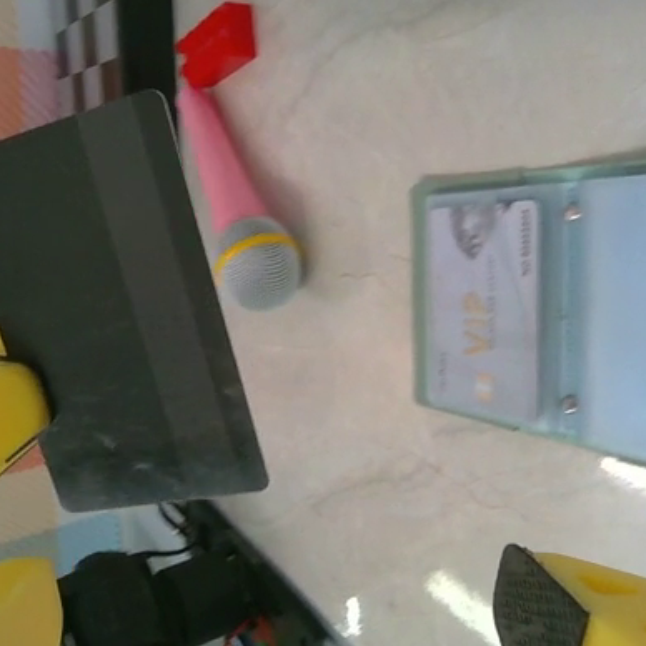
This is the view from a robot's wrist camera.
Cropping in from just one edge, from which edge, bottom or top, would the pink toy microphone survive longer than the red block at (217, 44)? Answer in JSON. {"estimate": "top"}
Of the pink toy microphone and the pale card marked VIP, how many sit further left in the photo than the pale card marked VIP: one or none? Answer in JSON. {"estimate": "one"}
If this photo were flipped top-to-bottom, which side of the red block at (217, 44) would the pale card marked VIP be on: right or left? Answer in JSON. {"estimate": "right"}
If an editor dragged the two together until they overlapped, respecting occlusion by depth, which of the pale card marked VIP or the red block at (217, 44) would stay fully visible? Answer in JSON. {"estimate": "the pale card marked VIP"}
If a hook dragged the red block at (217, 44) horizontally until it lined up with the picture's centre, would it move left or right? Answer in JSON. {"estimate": "right"}
